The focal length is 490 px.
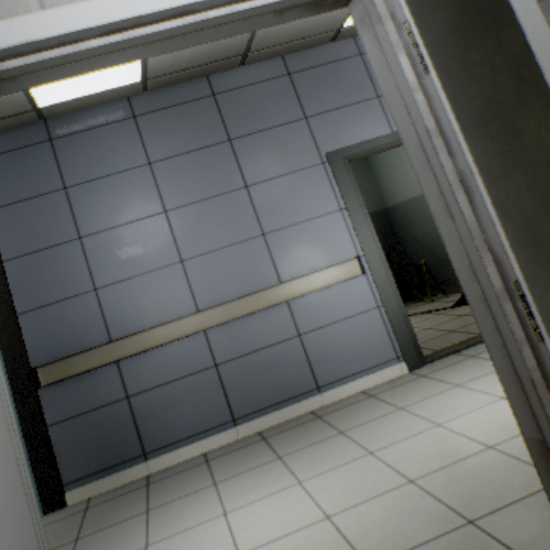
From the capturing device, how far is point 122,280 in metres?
4.28

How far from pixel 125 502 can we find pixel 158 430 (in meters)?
0.64

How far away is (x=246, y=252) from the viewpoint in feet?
15.0

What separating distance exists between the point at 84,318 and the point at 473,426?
304 cm

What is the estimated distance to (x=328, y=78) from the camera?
4.89 meters

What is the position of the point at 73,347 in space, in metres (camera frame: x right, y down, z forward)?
(-1.77, 0.62, 4.15)

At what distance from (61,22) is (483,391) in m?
3.72

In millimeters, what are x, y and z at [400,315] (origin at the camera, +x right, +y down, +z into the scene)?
(1131, 337, 4888)

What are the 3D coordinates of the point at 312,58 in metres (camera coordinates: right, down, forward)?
(0.37, -2.24, 4.86)

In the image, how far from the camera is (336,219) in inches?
190

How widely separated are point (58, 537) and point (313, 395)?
2.32 metres

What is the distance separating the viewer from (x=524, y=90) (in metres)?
1.10

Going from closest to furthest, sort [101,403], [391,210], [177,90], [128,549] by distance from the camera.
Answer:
[128,549], [101,403], [177,90], [391,210]

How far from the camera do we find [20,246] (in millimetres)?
4058

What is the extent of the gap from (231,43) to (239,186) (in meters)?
1.30

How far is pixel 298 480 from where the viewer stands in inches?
131

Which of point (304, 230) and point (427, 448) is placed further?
point (304, 230)

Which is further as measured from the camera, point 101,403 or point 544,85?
point 101,403

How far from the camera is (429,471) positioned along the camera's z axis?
300cm

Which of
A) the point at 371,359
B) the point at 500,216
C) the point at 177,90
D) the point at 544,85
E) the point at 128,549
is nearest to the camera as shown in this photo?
the point at 544,85

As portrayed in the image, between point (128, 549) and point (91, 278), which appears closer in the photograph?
point (128, 549)

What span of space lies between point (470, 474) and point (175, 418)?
2.39 meters

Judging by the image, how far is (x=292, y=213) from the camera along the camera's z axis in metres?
4.71
